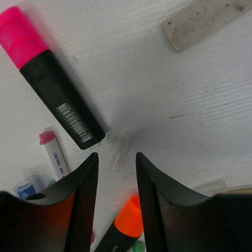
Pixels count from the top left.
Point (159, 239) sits sixty-five millimetres from the camera.
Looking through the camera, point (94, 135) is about one hundred fifty-two millimetres away.
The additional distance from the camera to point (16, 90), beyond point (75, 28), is twenty-three millimetres.
